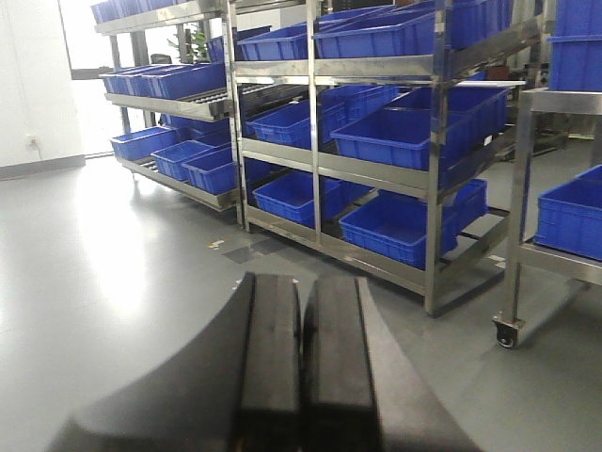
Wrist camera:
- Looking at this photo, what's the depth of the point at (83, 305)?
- 2.09 m.
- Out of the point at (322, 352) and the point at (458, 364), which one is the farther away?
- The point at (458, 364).
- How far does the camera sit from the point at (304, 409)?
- 0.07 m.
